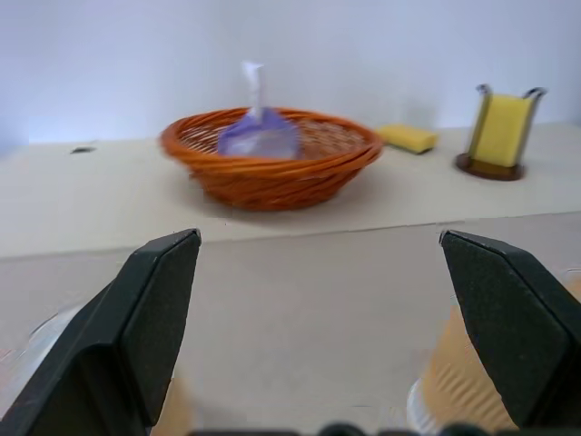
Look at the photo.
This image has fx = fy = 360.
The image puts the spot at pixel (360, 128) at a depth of 51 cm.
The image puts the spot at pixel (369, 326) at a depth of 26 cm.
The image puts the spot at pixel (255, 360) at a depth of 24 cm.
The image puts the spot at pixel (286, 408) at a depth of 21 cm.
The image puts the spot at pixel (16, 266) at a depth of 32 cm.
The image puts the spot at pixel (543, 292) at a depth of 7 cm.
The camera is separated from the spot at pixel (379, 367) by 23 cm.
